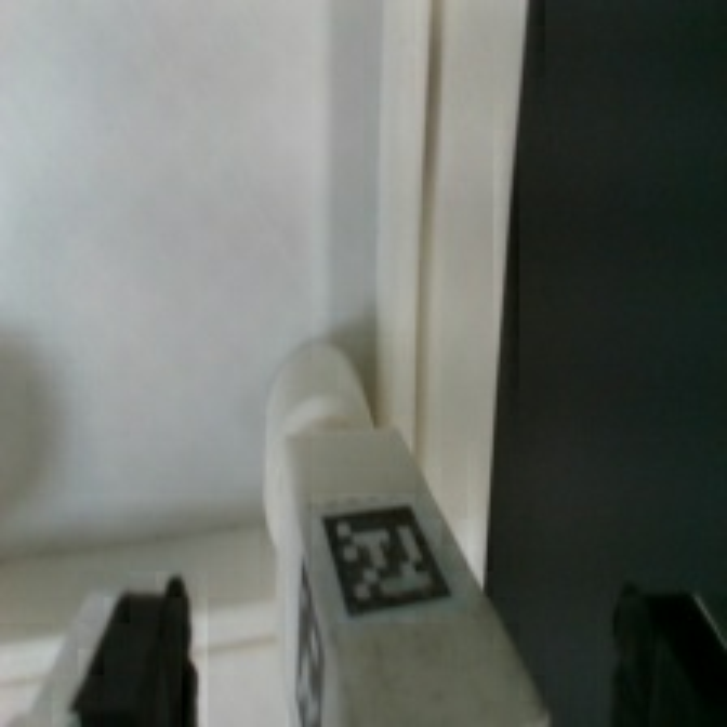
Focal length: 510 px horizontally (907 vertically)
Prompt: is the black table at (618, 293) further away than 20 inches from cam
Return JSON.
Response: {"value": false}

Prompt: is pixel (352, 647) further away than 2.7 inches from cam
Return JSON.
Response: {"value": true}

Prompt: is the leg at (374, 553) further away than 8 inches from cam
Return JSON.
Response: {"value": false}

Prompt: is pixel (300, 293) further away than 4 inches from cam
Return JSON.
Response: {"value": true}

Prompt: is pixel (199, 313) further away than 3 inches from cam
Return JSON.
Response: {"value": true}

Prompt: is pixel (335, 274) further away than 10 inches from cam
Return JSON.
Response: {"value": false}

